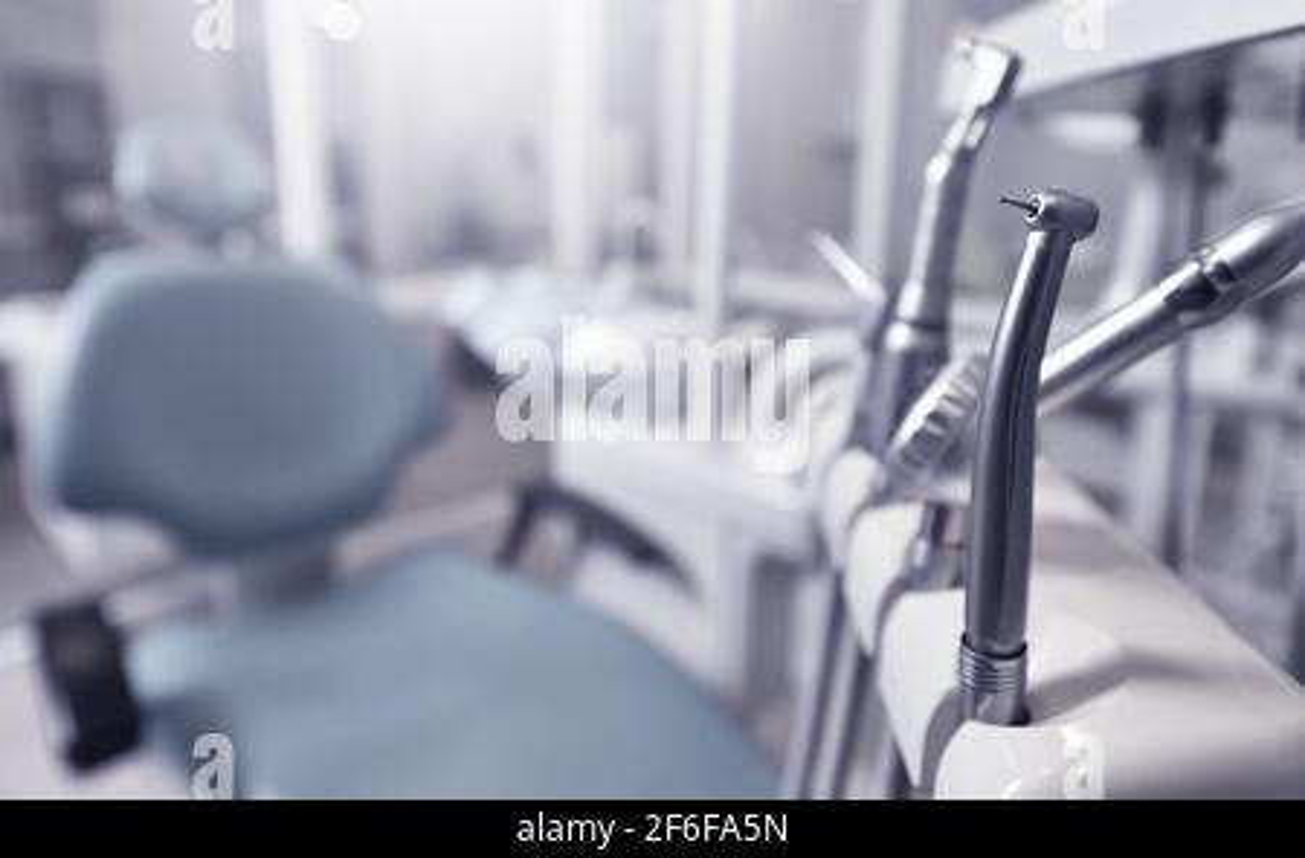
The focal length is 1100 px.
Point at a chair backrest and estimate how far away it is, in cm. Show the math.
Position in the image: (230, 401)
Edge pixels: (39, 392), (442, 413)
Apparent size = √((442 - 39)² + (413 - 392)²) = 404 px
Real size ≈ 51.5 cm
Depth = focal length × real size / apparent size = 1100 × 51.5 / 404 = 140.2 cm
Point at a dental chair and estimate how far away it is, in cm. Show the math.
Position in the image: (305, 642)
Edge pixels: (56, 346), (769, 792)
Apparent size = √((769 - 56)² + (792 - 346)²) = 841 px
Real size ≈ 99.8 cm
Depth = focal length × real size / apparent size = 1100 × 99.8 / 841 = 130.5 cm
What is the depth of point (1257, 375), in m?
1.727
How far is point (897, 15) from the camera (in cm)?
149.5
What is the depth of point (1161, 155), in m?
0.963
